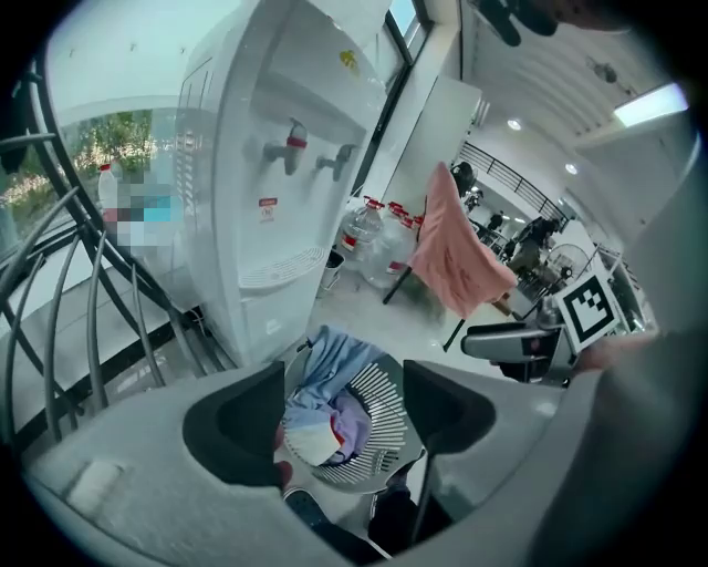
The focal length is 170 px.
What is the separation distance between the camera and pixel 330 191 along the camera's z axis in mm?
330

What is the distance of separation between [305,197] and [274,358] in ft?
1.819

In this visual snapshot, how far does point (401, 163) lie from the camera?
1.324 m

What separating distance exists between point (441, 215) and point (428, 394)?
0.880 m

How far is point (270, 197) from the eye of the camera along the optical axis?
0.227m

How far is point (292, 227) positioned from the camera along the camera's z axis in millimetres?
309

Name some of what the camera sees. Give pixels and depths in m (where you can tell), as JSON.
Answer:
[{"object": "laundry basket", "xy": [381, 404], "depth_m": 0.447}, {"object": "clothes", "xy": [332, 366], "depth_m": 0.437}, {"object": "pink garment", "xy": [453, 256], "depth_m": 0.761}, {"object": "white water dispenser", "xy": [276, 166]}]

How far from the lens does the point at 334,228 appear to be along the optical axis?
0.400 meters

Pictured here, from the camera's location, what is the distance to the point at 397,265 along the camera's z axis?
104.9 centimetres

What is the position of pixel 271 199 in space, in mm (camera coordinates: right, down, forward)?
(-120, -126, 232)

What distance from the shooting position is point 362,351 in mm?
429

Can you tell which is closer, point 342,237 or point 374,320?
point 374,320

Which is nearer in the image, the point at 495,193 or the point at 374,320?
the point at 374,320

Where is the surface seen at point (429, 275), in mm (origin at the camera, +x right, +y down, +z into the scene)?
(445, -29, 865)

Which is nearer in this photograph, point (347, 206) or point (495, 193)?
point (347, 206)

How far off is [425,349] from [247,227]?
1.014 metres

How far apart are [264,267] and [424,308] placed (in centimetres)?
119.1

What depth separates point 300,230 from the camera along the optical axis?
1.095ft
